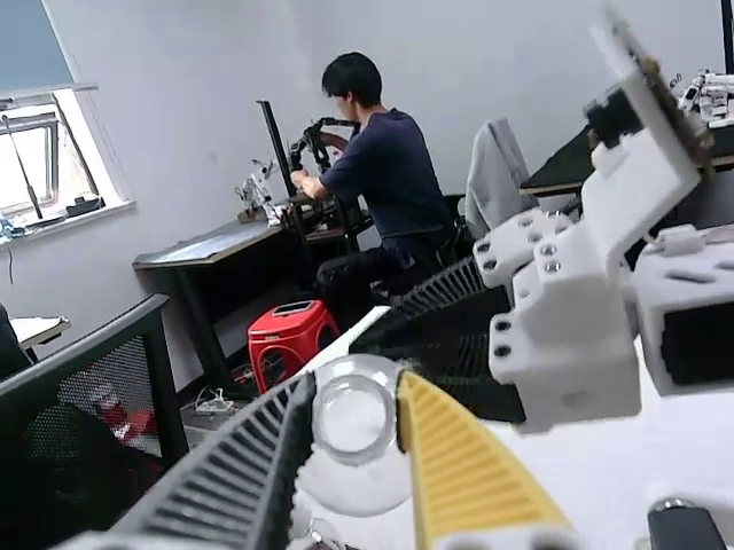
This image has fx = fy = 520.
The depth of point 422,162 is 69.2 inches.
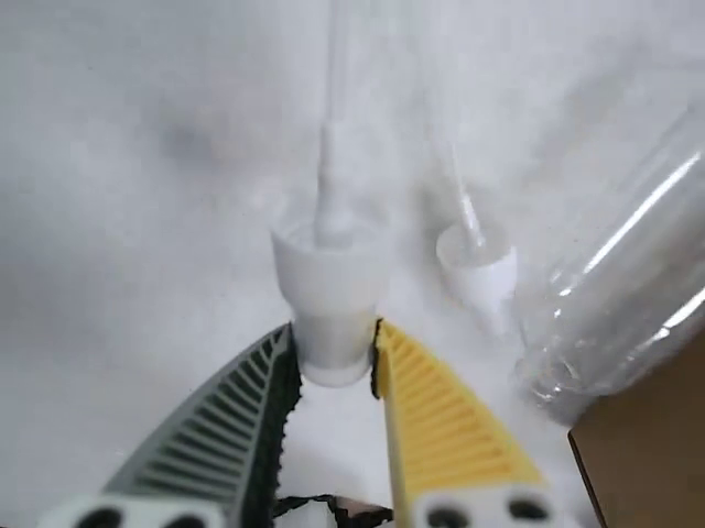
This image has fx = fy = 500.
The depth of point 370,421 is 8.8 inches.
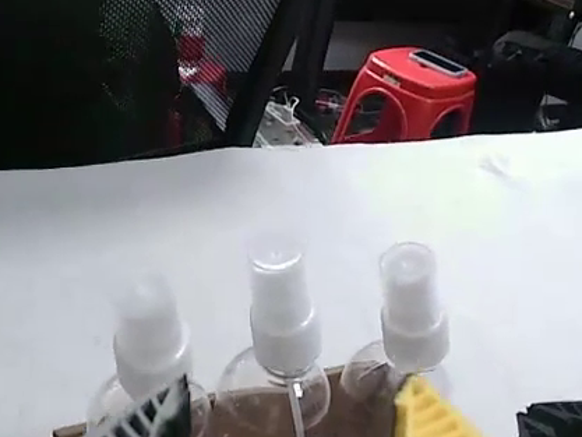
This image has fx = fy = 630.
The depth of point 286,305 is 7.6 inches.
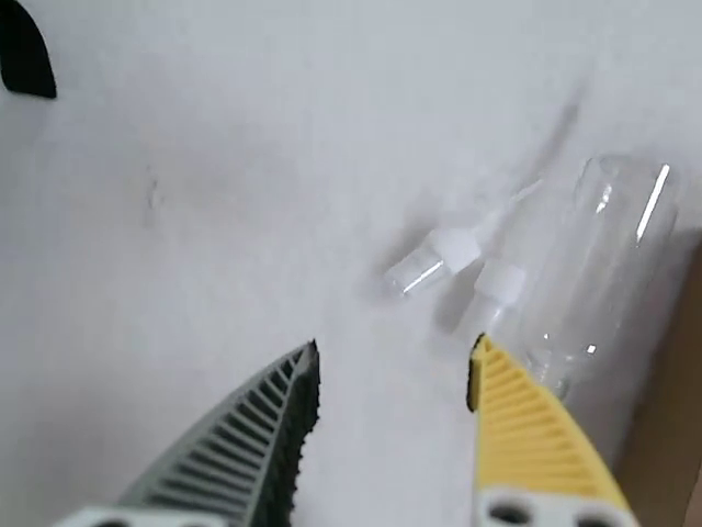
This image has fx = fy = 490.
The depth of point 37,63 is 9.7 inches.
